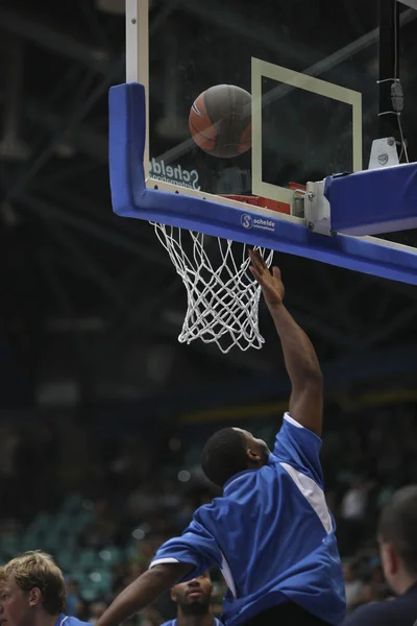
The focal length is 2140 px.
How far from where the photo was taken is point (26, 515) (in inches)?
1013

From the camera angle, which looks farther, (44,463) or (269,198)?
(44,463)

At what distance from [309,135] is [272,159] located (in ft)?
1.32

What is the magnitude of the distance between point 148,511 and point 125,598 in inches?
714

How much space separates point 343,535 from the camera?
20922mm

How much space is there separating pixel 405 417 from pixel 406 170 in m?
15.8

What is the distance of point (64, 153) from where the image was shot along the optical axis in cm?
2355

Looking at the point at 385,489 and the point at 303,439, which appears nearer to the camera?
the point at 303,439

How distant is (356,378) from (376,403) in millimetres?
445

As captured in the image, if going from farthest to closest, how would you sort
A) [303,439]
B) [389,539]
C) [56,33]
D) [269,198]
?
[56,33]
[269,198]
[303,439]
[389,539]

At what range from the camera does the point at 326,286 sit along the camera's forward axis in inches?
950

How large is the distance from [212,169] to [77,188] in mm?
15945

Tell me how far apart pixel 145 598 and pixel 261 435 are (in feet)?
61.3

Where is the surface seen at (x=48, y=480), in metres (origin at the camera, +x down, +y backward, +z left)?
(2.10, -26.83, 2.01)

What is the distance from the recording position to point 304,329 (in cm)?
2473

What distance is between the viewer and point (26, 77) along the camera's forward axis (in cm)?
2241

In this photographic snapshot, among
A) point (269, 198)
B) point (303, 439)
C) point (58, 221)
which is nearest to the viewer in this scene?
point (303, 439)

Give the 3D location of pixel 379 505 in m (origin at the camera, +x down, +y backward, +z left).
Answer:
(1.94, -21.50, -1.73)

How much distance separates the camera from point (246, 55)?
880 centimetres

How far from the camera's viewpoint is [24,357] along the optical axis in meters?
29.2

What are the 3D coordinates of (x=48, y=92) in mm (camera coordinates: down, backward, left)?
(-2339, -22672, 1698)

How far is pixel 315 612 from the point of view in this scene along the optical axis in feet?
22.5

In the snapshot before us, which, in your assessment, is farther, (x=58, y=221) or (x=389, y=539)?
(x=58, y=221)
